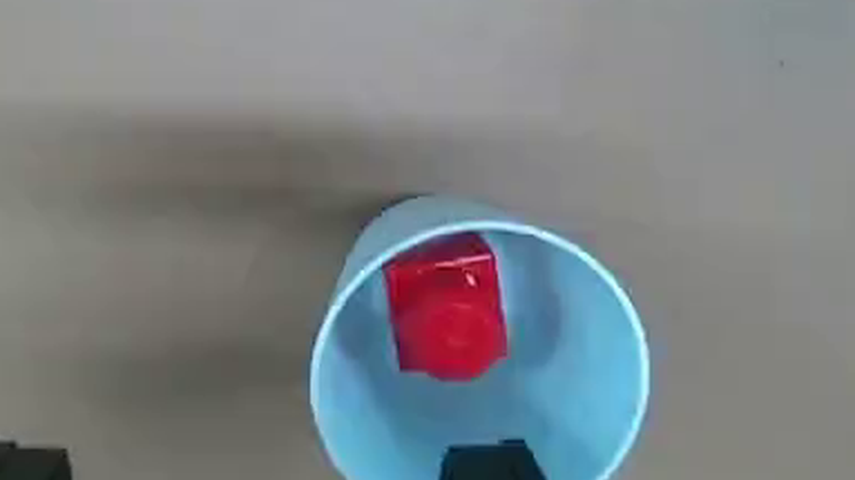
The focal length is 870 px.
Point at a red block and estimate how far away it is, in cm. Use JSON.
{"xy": [447, 309], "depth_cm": 22.5}
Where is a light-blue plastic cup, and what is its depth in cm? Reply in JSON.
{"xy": [565, 391], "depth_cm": 22.6}
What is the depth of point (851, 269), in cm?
27.5
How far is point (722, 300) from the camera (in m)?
0.277
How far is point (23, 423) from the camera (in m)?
0.283
